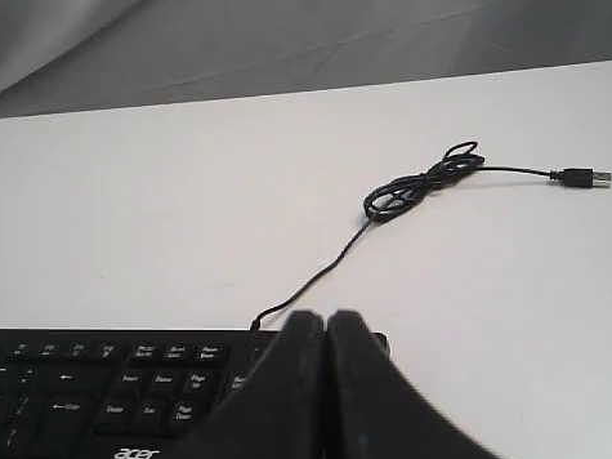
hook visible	no
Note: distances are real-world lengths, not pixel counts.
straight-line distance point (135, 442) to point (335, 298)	152 mm
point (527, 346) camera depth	352 mm
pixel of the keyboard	(59, 418)
